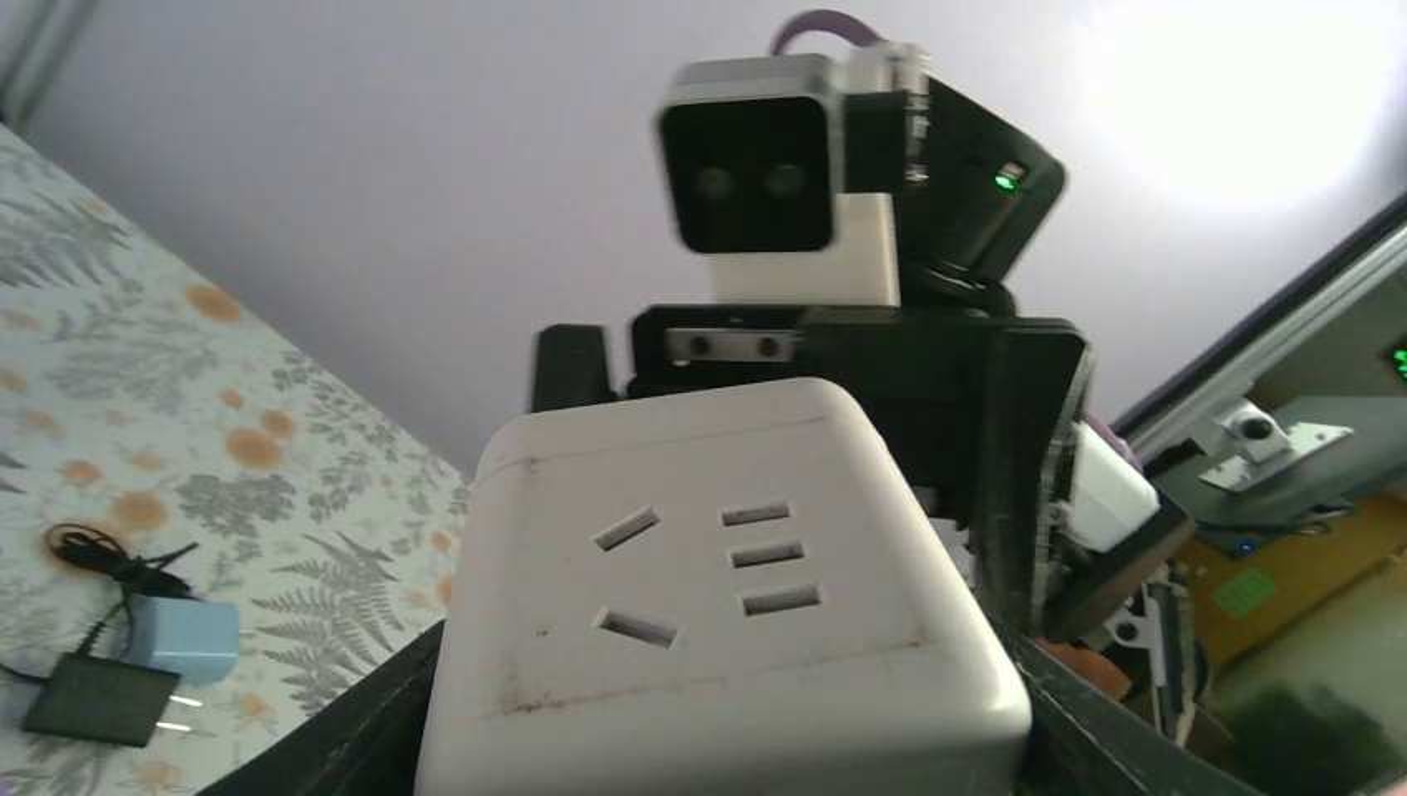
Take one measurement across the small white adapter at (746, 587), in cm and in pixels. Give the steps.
True size: about 5.3 cm
Endpoints: (457, 587), (966, 587)
Size in pixels = 966 - 457 = 509 px
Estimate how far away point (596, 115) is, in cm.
65.1
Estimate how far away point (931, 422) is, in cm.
19.7
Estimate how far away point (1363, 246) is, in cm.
67.3
